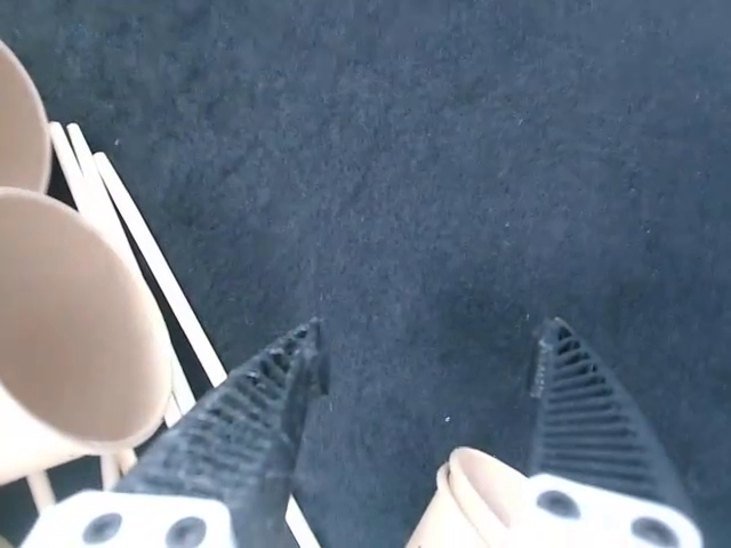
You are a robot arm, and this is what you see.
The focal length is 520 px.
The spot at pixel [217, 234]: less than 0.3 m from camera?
yep

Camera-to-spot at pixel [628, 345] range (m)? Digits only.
0.184

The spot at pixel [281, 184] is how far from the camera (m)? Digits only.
0.190

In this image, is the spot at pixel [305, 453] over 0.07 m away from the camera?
yep

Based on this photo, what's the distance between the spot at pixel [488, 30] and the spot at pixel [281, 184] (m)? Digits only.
0.096

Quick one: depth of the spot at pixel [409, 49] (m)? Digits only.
0.193

